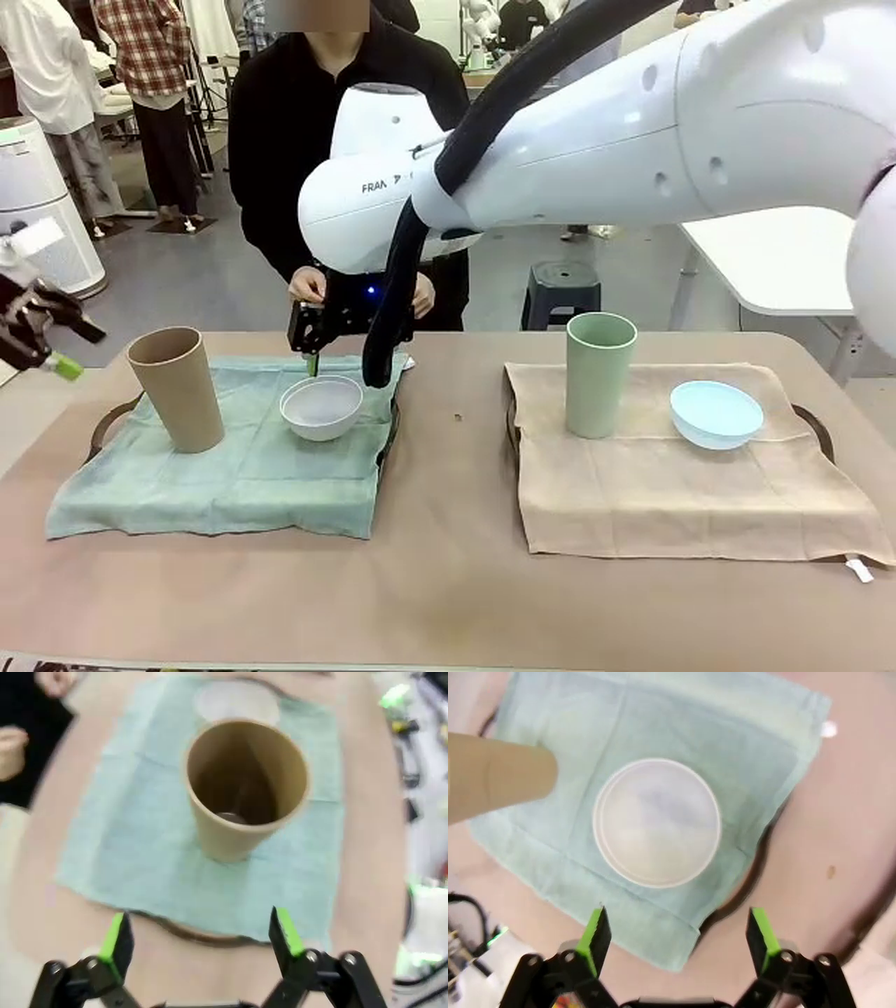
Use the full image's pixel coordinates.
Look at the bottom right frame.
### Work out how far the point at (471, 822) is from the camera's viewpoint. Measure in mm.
322 mm

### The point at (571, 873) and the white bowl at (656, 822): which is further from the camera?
The point at (571, 873)

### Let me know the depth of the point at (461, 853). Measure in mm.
376 mm

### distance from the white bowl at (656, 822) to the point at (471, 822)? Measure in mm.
323 mm

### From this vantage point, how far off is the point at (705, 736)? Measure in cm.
23.3 cm

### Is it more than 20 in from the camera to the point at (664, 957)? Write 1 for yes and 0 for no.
0

